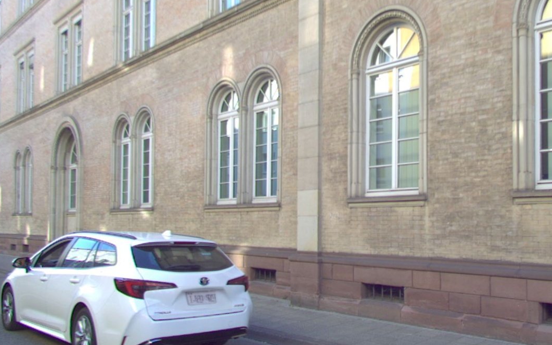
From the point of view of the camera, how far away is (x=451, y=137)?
6.89 metres

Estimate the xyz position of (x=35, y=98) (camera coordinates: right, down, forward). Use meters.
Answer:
(-9.66, -2.88, 23.02)

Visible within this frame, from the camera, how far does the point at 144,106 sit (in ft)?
49.5

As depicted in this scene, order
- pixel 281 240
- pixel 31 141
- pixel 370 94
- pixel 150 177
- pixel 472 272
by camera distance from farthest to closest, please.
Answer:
pixel 31 141
pixel 150 177
pixel 281 240
pixel 370 94
pixel 472 272

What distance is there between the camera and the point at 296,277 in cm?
899

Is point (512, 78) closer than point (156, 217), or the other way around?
point (512, 78)

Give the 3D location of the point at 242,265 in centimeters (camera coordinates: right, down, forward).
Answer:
(-35, 97, 562)

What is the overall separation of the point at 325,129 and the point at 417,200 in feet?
7.46

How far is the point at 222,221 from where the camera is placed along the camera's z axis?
1178cm

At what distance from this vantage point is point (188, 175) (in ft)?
42.5

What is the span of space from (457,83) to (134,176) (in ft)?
35.4

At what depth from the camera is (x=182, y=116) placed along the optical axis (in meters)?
13.4

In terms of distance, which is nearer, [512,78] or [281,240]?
[512,78]

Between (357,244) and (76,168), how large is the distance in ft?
43.5

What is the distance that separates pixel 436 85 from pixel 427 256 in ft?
7.68

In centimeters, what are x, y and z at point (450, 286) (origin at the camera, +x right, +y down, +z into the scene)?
(232, 147, 661)

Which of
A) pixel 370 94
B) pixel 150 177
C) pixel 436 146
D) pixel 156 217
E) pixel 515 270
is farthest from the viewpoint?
pixel 150 177

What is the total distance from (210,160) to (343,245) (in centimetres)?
499

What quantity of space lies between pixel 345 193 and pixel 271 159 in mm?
2860

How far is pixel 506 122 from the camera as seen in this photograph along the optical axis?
6.29 meters

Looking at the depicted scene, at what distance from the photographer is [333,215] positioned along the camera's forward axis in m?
8.57

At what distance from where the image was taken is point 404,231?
7.42 metres
